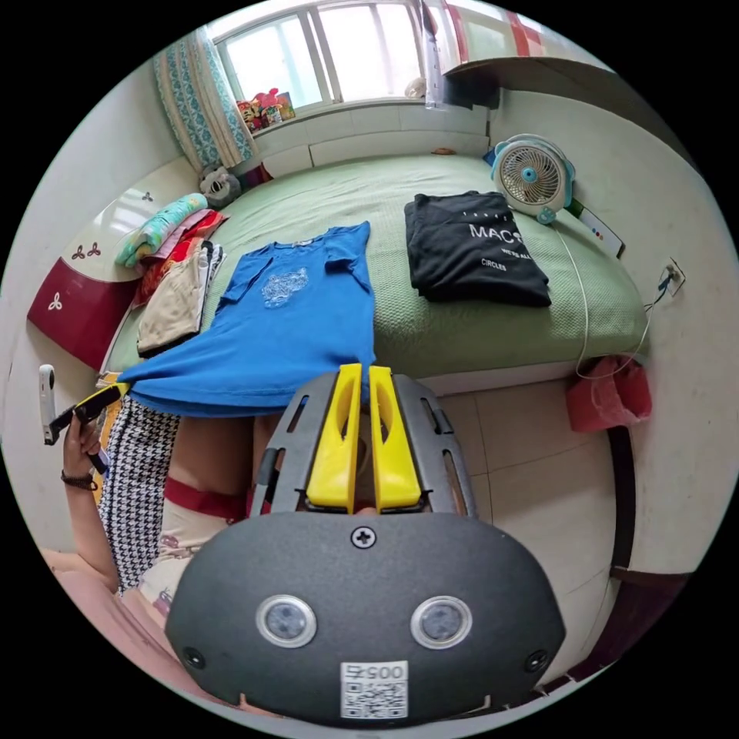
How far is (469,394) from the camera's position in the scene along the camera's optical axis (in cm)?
83.9

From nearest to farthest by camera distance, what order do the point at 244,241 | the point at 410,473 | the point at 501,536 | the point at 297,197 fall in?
1. the point at 501,536
2. the point at 410,473
3. the point at 244,241
4. the point at 297,197

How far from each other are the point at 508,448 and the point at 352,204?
1.117 m

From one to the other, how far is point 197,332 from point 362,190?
87.2cm

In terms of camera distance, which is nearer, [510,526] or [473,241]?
[473,241]

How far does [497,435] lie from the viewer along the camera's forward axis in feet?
2.462

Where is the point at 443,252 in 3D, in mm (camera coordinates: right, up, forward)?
(147, 248, 380)

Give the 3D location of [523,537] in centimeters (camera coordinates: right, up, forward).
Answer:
(58.6, -62.4, 56.0)

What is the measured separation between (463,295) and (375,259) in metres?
0.248

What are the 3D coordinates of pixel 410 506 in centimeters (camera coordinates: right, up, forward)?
(1.3, -4.1, 6.0)

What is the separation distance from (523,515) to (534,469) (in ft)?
0.610

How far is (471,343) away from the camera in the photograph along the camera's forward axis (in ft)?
1.332

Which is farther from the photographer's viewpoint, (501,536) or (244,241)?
(244,241)

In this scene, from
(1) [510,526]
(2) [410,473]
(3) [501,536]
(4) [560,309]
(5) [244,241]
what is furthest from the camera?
(5) [244,241]

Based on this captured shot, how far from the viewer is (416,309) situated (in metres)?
0.411

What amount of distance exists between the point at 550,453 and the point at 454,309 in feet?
2.577

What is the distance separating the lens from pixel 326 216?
63.9cm

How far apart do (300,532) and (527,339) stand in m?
0.510

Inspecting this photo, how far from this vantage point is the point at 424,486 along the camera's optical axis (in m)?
0.062

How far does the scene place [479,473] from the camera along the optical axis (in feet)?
2.319

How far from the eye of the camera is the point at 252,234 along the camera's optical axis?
0.697 m

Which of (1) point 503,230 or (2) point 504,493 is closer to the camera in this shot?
(1) point 503,230

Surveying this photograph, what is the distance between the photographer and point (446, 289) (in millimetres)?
362
